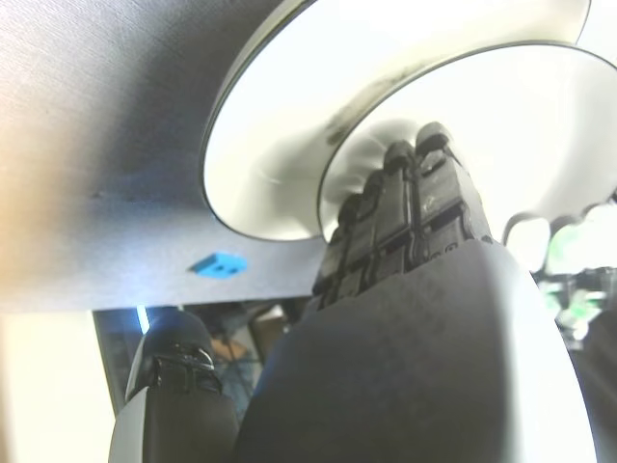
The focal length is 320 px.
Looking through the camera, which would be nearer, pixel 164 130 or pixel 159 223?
pixel 164 130

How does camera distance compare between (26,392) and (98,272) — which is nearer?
(98,272)

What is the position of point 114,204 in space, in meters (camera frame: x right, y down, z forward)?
(-0.105, -0.020, 0.154)

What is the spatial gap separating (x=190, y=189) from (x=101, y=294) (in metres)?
0.126

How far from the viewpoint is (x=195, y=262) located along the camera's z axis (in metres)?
0.251

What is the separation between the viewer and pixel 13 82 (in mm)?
88

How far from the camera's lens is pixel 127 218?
167mm

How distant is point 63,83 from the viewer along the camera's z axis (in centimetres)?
9.5

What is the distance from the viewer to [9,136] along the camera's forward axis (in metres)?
0.101

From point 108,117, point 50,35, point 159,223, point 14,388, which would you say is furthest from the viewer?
point 14,388

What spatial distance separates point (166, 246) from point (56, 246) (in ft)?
0.193

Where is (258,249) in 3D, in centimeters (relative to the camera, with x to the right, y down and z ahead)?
(-6.4, 0.2, 28.3)

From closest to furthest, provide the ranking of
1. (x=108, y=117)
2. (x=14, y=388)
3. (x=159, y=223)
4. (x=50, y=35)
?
(x=50, y=35), (x=108, y=117), (x=159, y=223), (x=14, y=388)

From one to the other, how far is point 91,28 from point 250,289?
12.24 inches

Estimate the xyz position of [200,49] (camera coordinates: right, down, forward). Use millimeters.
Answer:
(-44, -66, 106)

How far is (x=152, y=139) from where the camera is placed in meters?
0.130

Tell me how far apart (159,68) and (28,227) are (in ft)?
0.327

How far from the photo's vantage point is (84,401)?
1.273 feet

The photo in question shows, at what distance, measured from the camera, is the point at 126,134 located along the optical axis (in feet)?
0.401

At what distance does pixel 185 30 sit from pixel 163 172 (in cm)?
6.9

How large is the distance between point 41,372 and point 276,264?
32.6cm

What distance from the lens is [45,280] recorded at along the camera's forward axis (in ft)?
0.595
